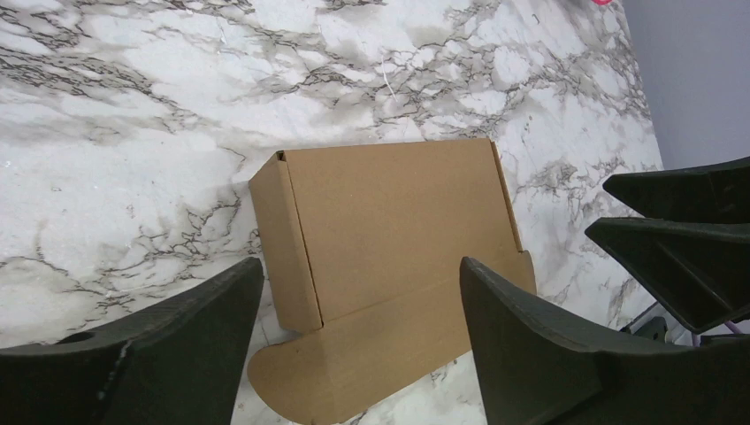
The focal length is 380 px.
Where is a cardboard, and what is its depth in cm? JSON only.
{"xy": [376, 212], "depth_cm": 22.3}
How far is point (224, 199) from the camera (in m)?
0.225
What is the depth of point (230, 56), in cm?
24.1
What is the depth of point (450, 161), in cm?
26.7
